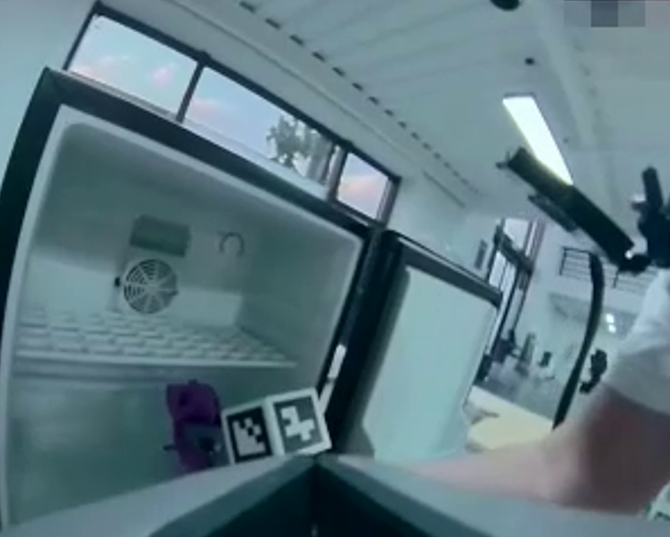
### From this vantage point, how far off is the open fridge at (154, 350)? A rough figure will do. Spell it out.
thirty-two centimetres

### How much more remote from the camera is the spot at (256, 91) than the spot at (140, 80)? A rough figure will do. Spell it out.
fifty-eight centimetres

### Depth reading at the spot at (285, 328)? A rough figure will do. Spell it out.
forty-eight centimetres

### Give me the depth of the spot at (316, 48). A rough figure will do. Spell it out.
two hundred thirty-nine centimetres

